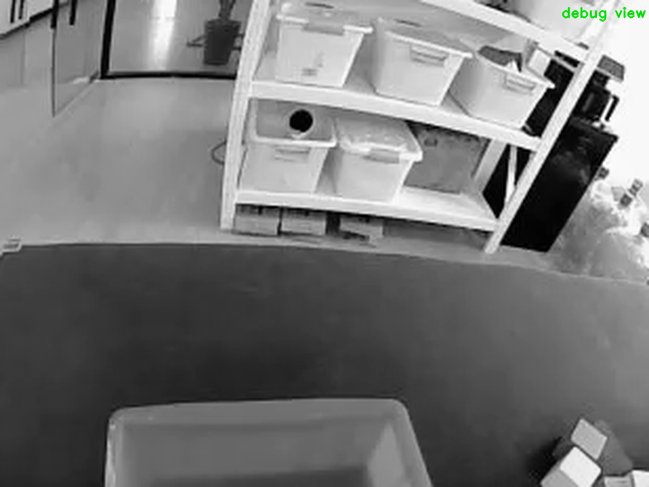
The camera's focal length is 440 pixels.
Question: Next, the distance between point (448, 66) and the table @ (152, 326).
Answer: ~1.29 m

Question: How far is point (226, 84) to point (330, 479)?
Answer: ~2.96 m

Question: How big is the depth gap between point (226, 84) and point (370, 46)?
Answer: ~1.40 m

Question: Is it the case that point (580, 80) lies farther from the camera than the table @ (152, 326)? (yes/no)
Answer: yes

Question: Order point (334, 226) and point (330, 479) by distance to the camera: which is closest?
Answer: point (330, 479)

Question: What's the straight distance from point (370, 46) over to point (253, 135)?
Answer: ~0.49 m

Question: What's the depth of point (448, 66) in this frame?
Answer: ~1.34 m

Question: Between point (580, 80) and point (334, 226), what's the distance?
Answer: ~1.08 m

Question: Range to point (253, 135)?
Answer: ~1.45 m

